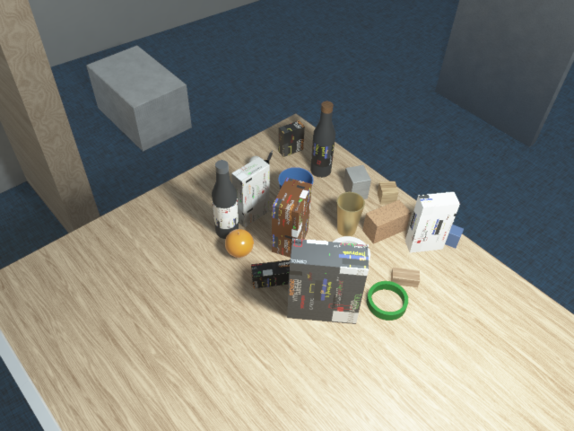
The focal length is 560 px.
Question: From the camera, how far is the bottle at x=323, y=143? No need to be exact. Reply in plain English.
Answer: 1.5 m, roughly.

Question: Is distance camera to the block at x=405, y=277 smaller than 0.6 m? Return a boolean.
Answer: false

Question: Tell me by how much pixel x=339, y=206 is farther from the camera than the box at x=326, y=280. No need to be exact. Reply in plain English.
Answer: I'd say 0.2 m.

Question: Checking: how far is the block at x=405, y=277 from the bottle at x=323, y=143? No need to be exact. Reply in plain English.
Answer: It comes to 0.4 m.

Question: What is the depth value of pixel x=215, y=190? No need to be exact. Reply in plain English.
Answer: I'd estimate 1.3 m.

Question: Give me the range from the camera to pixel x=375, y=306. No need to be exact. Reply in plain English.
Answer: Looks like 1.3 m.

